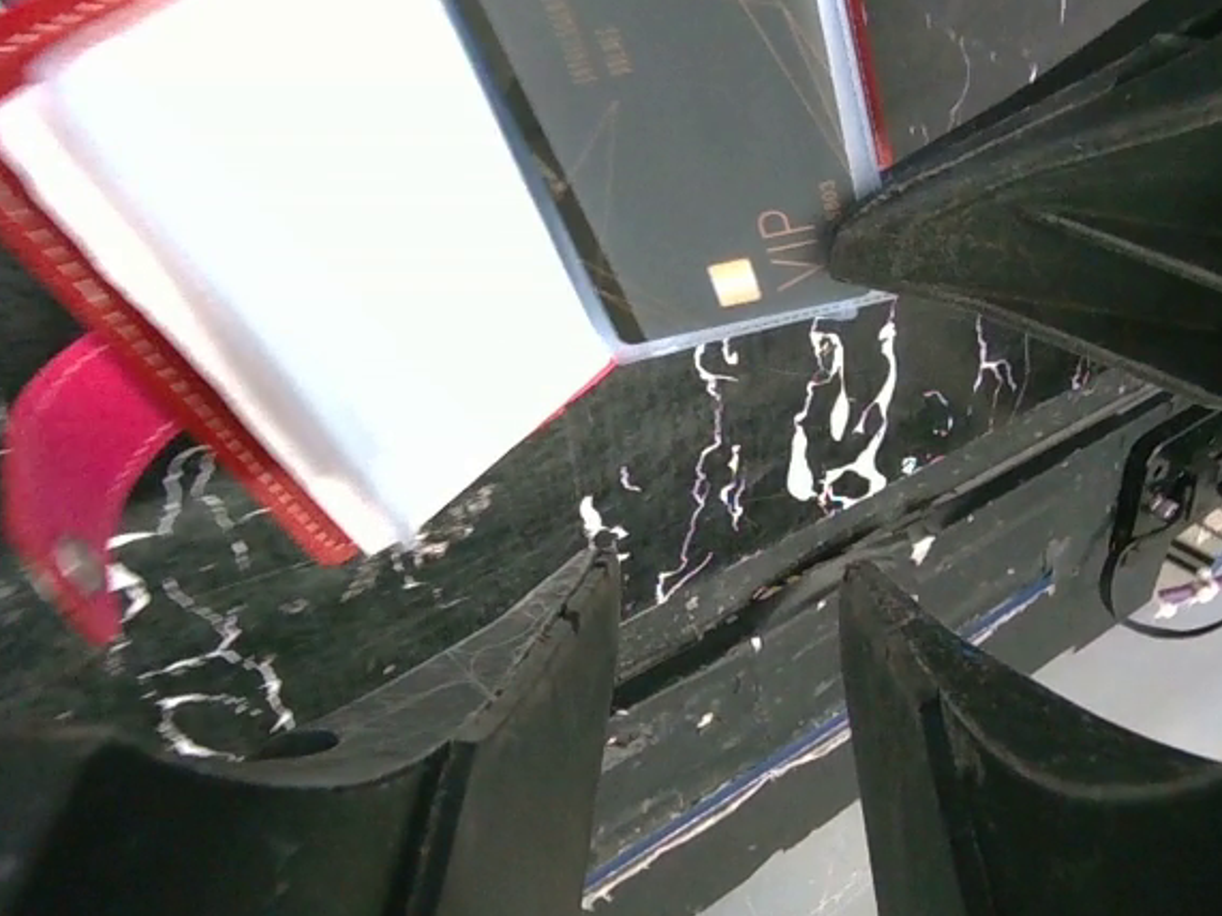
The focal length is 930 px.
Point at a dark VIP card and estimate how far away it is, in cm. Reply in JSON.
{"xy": [664, 67], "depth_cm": 15.2}
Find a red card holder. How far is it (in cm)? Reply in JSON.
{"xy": [123, 390], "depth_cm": 14.5}
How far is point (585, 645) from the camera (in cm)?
11.3
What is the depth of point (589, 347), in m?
0.19
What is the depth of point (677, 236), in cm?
17.5
